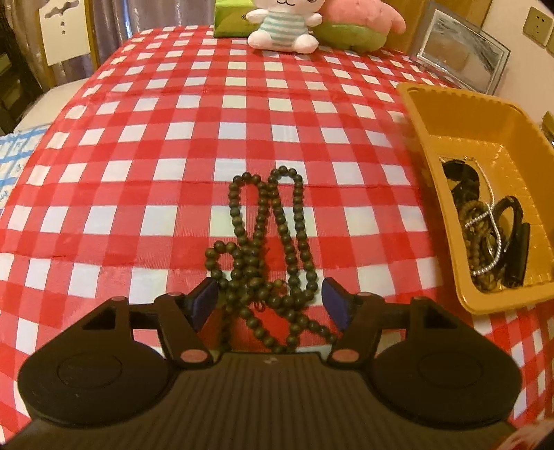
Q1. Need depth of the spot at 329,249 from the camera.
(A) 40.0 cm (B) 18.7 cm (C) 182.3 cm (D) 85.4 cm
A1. B

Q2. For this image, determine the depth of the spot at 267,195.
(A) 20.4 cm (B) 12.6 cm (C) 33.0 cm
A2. A

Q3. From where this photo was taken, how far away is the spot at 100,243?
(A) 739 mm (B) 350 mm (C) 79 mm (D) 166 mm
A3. D

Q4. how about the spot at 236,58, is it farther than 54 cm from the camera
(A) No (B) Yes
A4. A

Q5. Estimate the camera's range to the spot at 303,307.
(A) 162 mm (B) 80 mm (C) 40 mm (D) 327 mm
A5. A

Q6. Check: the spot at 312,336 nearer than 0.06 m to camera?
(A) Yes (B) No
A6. B

